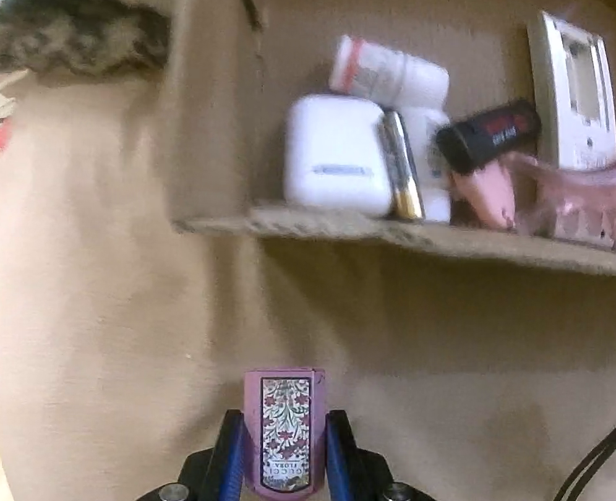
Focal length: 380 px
### Between the cardboard box located at x=418, y=238 and the black tube located at x=489, y=134, how far is it? Use m.
0.088

### I need to know: is the pink comb located at x=597, y=198 nearer the camera than the cardboard box located at x=418, y=238 is? True or false?
false

### Say which is more distant from the camera: the pink perfume bottle located at x=286, y=433 or the white case located at x=334, y=154.
white case

### Can you tell if pixel x=407, y=280 is more than 0.1 metres away from the camera? True or false?
true

### Give me the range from the camera to the black tube located at x=489, y=134. Use m.
0.130

### Using depth, how far is the white case located at x=334, y=154 from the pill bottle located at x=387, y=74? Use m.
0.042

### Estimate, in the real 3D scene, the distance from the pink perfume bottle located at x=286, y=433 to pixel x=243, y=447. Use m.
0.014

